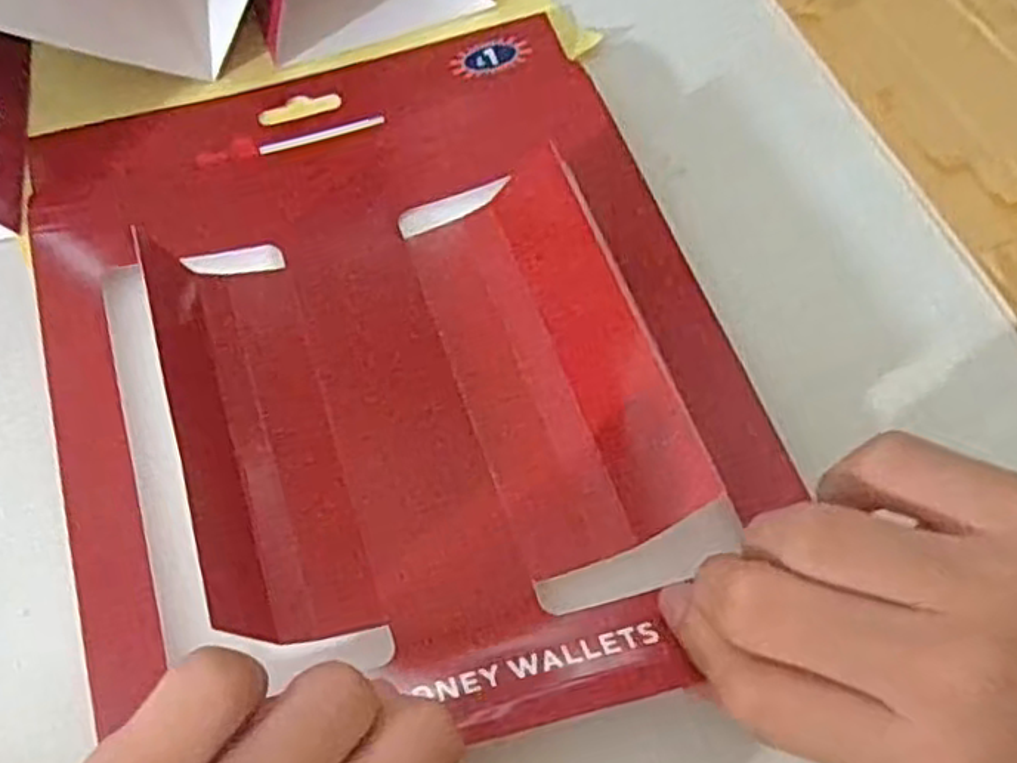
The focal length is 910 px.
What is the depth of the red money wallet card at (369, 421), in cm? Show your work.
Opposite edges: (55, 456), (792, 461)
True size ~ 22.4 cm
Apparent size = sqrt((792 - 55)**2 + (461 - 456)**2) = 737 px
Distance from the camera = focal length * true size / apparent size = 910 * 22.4 / 737 = 27.7 cm
